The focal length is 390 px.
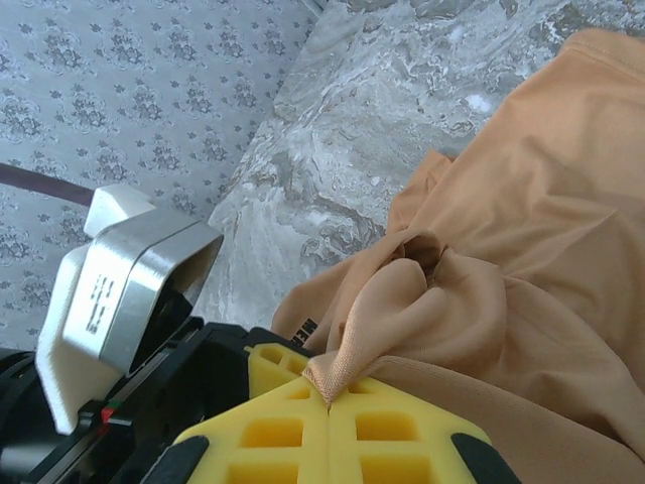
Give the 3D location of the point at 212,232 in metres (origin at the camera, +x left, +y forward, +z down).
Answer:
(0.038, 0.136, -0.003)

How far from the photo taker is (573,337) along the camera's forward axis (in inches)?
7.01

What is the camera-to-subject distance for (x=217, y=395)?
0.169 meters

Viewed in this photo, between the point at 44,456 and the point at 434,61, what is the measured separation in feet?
1.407

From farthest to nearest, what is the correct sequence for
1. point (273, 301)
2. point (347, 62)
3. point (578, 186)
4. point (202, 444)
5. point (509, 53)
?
point (347, 62), point (273, 301), point (509, 53), point (578, 186), point (202, 444)

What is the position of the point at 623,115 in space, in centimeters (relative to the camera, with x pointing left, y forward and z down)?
(-17.8, 23.1, -7.6)

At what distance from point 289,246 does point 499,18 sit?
0.306 metres

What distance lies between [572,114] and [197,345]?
0.263 metres

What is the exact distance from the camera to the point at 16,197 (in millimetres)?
571

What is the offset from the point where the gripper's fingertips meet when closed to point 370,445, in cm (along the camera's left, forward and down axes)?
(-0.6, -3.2, -0.4)

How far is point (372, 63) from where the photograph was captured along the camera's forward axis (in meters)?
0.494

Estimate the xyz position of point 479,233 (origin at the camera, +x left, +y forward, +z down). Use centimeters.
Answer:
(-10.2, 25.7, -0.6)

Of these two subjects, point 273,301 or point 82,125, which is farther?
point 82,125

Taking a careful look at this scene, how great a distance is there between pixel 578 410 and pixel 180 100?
689 millimetres

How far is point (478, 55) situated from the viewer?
359 millimetres

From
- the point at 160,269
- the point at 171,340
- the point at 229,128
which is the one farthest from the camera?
the point at 229,128

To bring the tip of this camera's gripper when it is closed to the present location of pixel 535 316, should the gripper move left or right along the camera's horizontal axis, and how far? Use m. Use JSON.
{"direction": "right", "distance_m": 0.102}

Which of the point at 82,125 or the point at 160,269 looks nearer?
the point at 160,269

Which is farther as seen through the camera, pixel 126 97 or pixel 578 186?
pixel 126 97

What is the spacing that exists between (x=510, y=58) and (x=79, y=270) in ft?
1.160

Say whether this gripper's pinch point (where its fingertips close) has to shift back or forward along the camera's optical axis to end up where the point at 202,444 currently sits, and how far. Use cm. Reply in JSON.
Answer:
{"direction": "back", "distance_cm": 3.1}

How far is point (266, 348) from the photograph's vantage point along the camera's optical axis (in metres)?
0.171

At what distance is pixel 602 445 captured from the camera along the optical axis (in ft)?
0.449

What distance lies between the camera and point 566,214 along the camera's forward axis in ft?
0.745

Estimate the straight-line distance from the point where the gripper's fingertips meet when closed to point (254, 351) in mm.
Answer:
80

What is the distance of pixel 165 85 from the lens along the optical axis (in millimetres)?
649

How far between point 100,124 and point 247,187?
0.825 feet
